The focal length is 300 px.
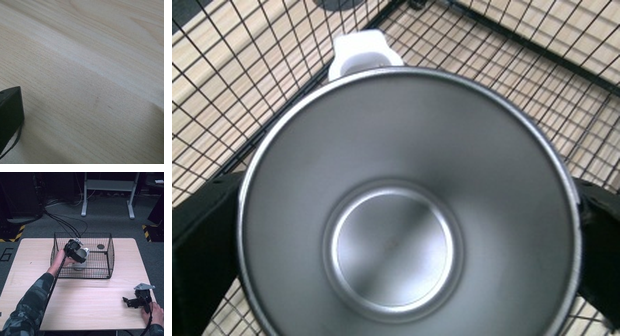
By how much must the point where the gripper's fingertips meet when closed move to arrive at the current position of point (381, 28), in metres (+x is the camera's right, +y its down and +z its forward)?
(-0.011, -0.119, 0.129)

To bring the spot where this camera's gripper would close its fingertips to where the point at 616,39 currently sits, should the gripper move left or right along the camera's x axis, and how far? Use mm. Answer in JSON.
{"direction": "right", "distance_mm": 161}

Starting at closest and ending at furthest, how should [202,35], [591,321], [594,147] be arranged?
[591,321], [594,147], [202,35]

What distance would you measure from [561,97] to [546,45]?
0.045 m

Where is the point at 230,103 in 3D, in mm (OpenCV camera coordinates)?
(-126, -49, 219)

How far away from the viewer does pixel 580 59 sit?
0.231 meters

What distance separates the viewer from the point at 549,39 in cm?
23.9

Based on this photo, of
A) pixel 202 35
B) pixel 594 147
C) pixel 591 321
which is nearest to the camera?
pixel 591 321

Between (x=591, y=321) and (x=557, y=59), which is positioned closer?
(x=591, y=321)

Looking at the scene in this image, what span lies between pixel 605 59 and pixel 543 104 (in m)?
0.059

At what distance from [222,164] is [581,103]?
0.818 ft

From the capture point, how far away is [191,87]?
22.3 centimetres

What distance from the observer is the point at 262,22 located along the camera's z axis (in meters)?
0.247

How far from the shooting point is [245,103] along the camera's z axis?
0.713 feet

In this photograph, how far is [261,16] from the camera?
0.249 meters

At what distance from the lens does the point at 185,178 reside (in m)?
0.196

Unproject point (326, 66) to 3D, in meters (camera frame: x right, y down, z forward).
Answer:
(-0.053, -0.077, 0.227)

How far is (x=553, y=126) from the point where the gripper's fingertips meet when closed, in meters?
0.150

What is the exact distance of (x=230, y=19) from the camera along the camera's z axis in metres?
0.248

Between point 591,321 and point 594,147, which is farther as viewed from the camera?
point 594,147

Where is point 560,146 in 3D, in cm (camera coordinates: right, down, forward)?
(10.7, -1.4, 20.9)

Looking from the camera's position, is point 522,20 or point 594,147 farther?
point 522,20

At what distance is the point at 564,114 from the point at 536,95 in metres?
0.022

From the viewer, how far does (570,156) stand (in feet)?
0.679

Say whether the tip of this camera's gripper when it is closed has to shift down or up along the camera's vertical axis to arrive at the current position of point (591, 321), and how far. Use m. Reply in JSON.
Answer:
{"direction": "down", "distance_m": 0.075}

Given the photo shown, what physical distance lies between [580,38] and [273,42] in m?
0.234

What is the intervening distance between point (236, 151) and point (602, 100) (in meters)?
0.253
